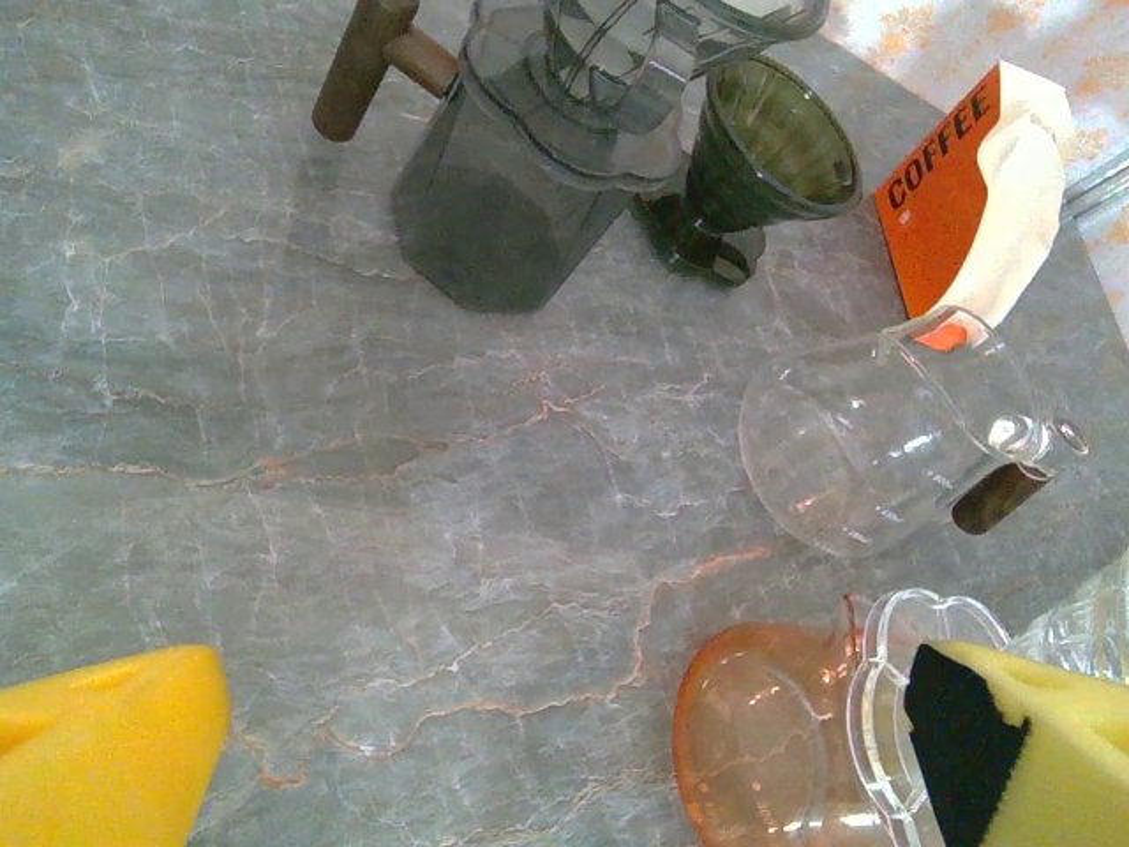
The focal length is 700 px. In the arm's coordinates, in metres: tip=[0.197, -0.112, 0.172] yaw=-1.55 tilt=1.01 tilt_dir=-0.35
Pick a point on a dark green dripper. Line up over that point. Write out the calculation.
Dark green dripper: at (750, 115)
Where the gripper would land: (313, 733)
Error right in the image ≈ 0.180 m
Error up in the image ≈ 0.324 m
Image right, in the arm's axes = (cos(yaw), sin(yaw)) = (cos(-1.55), sin(-1.55)) = (0.021, -1.000)
Image up, in the arm's axes = (-sin(yaw), cos(yaw)) = (1.000, 0.021)
Move = error right · image right + error up · image up = 0.180 · (0.021, -1.000) + 0.324 · (1.000, 0.021) = (0.328, -0.173) m
New position = tip + move = (0.197, -0.112) + (0.328, -0.173) = (0.525, -0.285) m
Length of the move = √(0.328² + (-0.173)²) = 0.371 m
Lined up already (within 0.02 m)? 0.371 ≥ 0.02, so no
